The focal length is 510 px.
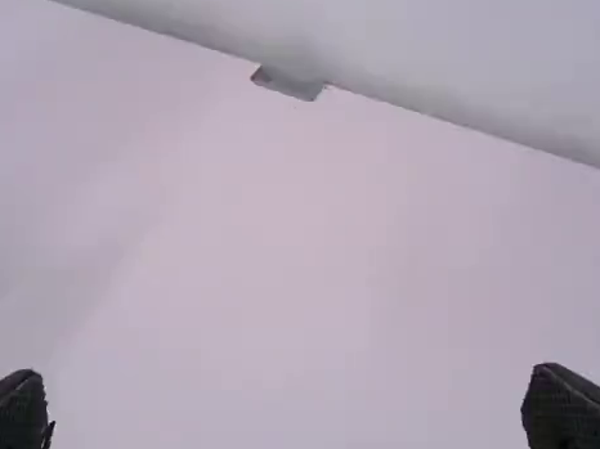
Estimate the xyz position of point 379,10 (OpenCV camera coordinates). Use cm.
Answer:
(6.7, -18.2, 42.5)

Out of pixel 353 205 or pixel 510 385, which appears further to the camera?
pixel 353 205

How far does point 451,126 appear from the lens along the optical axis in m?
0.445

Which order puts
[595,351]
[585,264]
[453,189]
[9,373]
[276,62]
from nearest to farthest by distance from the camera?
1. [9,373]
2. [595,351]
3. [585,264]
4. [453,189]
5. [276,62]

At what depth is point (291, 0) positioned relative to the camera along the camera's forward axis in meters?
0.450

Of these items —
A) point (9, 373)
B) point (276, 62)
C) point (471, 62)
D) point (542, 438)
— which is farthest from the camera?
point (276, 62)

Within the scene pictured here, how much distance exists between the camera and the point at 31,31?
495 millimetres

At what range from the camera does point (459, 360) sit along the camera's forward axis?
30.7 cm

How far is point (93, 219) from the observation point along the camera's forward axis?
35.4 cm

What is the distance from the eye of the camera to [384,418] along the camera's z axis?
0.282 metres

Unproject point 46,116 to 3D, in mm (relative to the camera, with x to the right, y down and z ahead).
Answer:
(-215, -92, 418)

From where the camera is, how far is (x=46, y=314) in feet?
1.006

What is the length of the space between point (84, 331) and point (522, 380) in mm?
262

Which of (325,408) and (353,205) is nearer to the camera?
(325,408)

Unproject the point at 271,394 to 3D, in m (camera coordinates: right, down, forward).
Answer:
(-0.017, 0.096, 0.287)

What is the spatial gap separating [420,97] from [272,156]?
0.161 meters

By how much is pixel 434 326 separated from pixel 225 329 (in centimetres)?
13.0

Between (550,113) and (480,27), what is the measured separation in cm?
9.7

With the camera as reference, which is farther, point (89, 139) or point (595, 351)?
point (89, 139)

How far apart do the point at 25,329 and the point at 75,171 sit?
133mm

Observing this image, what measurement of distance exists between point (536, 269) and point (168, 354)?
252 millimetres

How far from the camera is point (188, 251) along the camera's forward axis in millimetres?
343

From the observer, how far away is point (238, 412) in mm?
279
